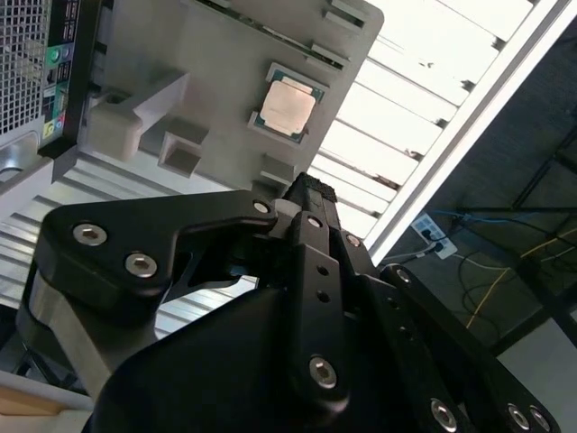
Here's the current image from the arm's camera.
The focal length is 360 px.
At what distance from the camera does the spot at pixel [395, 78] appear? 13.0 inches
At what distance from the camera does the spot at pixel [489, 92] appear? 13.1 inches
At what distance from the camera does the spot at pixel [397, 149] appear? 14.5 inches
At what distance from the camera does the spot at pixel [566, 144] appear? 46.0 inches
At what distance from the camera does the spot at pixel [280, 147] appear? 14.3 inches
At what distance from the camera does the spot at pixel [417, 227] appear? 53.7 inches
